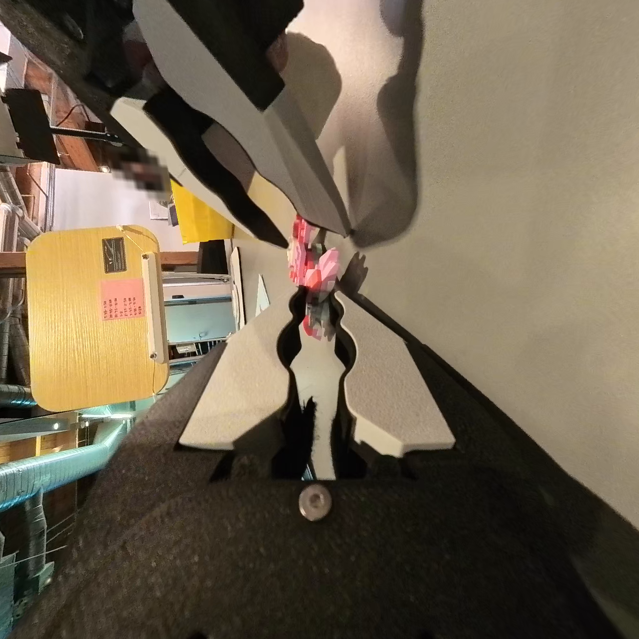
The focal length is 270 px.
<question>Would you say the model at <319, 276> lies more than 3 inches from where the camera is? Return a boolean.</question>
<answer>True</answer>
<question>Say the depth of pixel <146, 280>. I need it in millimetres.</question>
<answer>~503 millimetres</answer>
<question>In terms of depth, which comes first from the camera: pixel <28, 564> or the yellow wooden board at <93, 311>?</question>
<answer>The yellow wooden board at <93, 311></answer>
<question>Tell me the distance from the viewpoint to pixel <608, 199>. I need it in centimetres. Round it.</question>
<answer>~5 centimetres</answer>
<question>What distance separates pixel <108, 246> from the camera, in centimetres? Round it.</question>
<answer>~52 centimetres</answer>
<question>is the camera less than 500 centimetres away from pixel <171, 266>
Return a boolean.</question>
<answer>True</answer>
